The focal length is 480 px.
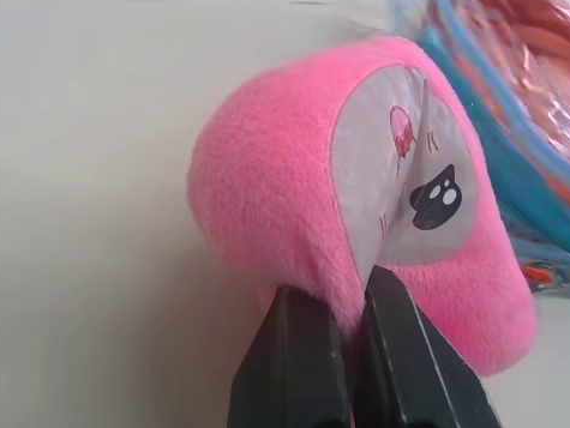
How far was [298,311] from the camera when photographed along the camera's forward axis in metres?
0.067

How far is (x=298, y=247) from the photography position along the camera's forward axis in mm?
71

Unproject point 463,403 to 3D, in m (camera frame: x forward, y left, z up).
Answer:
(0.060, -0.023, -0.025)

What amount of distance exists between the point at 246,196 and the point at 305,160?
0.035 feet

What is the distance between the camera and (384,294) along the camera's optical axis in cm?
7.1

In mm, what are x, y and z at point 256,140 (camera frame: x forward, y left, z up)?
(78, 5, 12)

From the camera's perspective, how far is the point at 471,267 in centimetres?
11.3

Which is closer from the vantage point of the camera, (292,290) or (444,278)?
(292,290)

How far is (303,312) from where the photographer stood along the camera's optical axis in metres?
0.066

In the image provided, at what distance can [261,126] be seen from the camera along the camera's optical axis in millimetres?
80

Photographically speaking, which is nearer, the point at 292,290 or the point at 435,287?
the point at 292,290

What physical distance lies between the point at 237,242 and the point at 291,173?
0.048ft

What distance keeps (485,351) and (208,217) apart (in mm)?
75

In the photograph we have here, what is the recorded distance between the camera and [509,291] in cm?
11.4

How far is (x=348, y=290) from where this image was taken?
0.069 meters

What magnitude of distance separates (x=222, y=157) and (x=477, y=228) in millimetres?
67

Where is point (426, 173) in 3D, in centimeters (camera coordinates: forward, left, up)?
(10.7, -3.2, 0.9)

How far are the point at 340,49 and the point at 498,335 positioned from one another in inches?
3.01

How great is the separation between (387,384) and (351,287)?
1.5 centimetres

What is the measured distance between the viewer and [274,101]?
0.084m

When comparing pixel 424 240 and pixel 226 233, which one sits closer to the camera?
pixel 226 233
